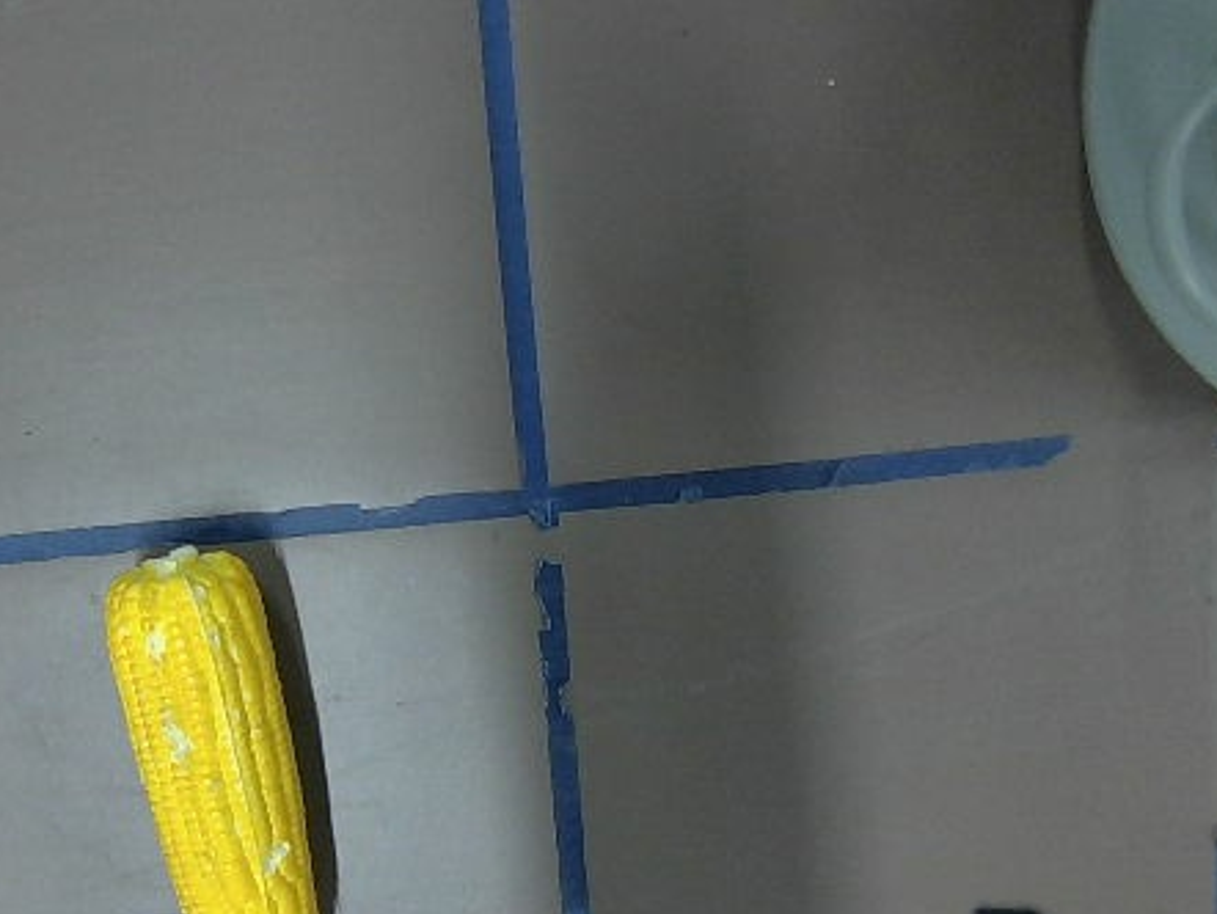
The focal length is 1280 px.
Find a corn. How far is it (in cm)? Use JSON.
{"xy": [191, 648], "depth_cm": 40.6}
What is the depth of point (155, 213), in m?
0.431
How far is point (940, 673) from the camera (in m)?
0.456
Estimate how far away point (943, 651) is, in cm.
45.4
